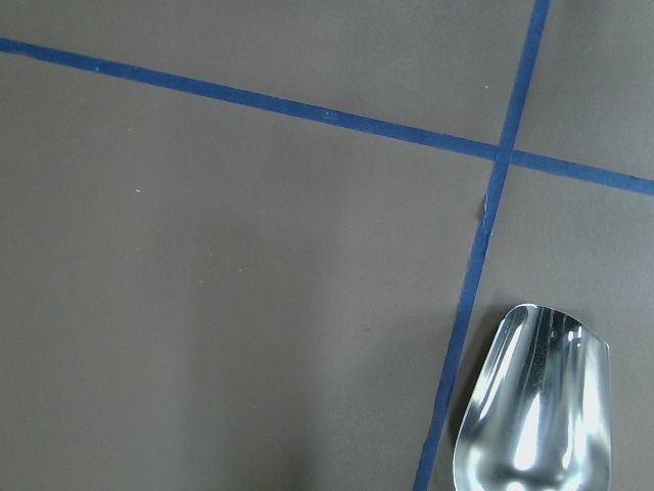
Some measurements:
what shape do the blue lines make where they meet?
They cross each other to form a slightly tilted cross.
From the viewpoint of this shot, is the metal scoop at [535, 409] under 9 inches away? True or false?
false
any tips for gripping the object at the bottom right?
Grip firmly, smooth surface may slip.
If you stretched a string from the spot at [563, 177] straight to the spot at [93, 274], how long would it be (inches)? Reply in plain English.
They're about 13.1 inches apart.
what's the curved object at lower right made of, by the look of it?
It looks like shiny, polished metal.
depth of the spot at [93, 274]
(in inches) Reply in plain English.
About 13.3 inches.
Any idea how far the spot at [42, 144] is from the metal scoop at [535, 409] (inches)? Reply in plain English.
Straight line: 15.1 inches.
